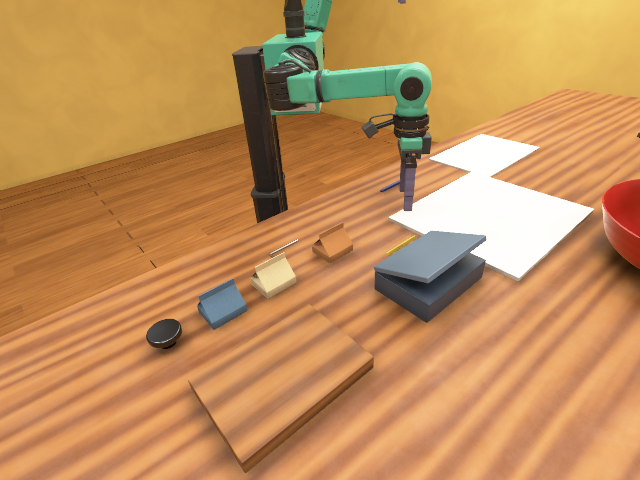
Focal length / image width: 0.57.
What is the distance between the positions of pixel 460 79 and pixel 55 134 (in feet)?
13.728

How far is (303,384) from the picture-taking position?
0.599 m

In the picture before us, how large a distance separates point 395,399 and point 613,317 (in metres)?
0.467

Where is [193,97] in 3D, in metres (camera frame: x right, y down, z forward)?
(-1.578, -1.778, 4.654)

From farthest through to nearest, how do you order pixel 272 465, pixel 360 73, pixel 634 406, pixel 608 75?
1. pixel 608 75
2. pixel 360 73
3. pixel 634 406
4. pixel 272 465

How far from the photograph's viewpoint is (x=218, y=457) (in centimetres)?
54.2

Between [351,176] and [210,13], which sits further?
[210,13]

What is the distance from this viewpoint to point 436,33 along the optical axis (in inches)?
145.05

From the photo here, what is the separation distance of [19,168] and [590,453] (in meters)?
4.883

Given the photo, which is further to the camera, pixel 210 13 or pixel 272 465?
pixel 210 13

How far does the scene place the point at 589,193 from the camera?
1114 millimetres

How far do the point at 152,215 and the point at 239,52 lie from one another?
7.651ft

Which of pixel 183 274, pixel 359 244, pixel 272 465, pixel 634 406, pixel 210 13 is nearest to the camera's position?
pixel 272 465

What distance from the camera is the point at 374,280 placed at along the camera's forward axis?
0.845 metres

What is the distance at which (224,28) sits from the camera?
4567 mm

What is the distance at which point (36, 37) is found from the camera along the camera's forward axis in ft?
11.512

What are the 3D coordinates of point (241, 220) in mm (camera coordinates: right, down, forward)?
(-630, -157, 2995)

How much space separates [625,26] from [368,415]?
3.401 m

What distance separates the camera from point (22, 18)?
339.8 centimetres

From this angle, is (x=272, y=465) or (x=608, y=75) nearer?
(x=272, y=465)

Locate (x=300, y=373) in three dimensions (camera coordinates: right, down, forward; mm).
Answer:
(-32, 221, 617)

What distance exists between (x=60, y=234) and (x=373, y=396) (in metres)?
3.225

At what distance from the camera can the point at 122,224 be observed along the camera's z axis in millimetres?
3057
